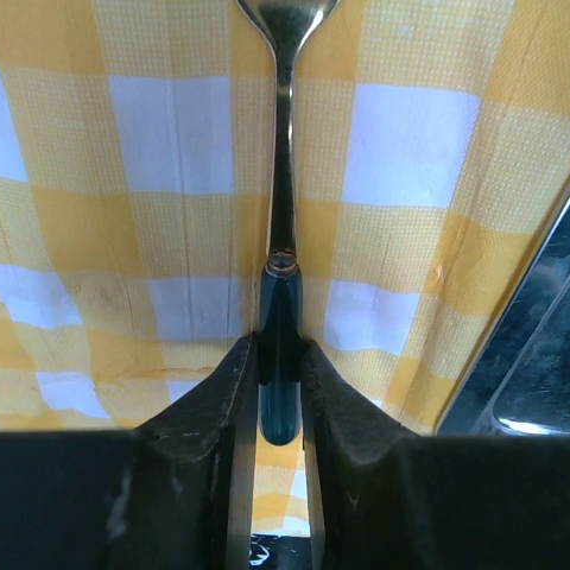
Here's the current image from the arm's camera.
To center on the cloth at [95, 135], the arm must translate left.
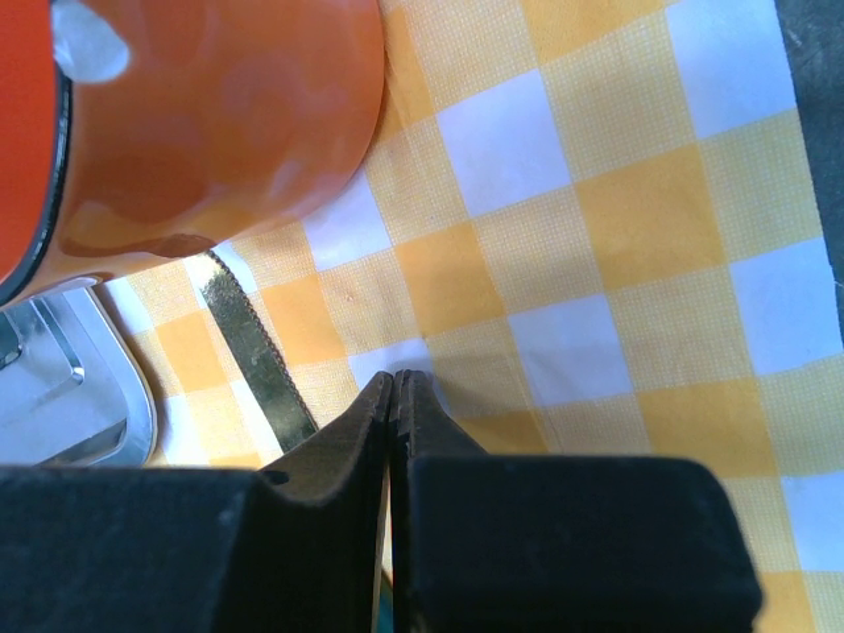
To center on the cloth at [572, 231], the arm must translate right.
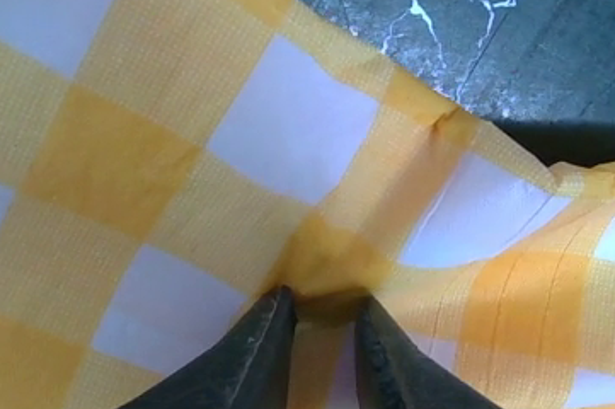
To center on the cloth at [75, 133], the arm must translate left.
